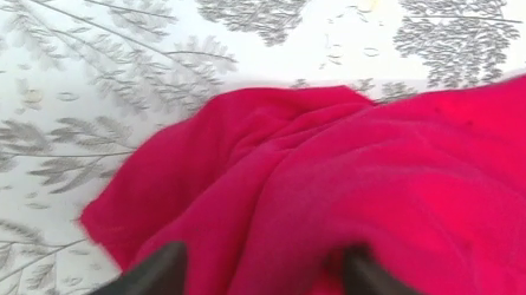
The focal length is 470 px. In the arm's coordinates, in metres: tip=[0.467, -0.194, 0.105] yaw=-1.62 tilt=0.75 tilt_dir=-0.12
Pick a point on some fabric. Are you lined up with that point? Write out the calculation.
Fabric: pixel (501, 198)
Spot straight below the gripper: (260, 253)
Offset right in the picture ≈ 0.109 m
Offset up in the picture ≈ 0.010 m
Picture right, in the arm's axes = (cos(yaw), sin(yaw)) = (cos(-1.62), sin(-1.62)) = (-0.049, -0.999)
Picture up, in the arm's axes = (-sin(yaw), cos(yaw)) = (0.999, -0.049)
Move = offset right × picture right + offset up × picture up = 0.109 × (-0.049, -0.999) + 0.010 × (0.999, -0.049) = (0.005, -0.109) m
Goal = tip + move = (0.467, -0.194) + (0.005, -0.109) = (0.472, -0.303) m
Length of the move = √(0.005² + (-0.109)²) = 0.109 m
Lined up (within 0.02 m)? 0.109 ≥ 0.02, so no
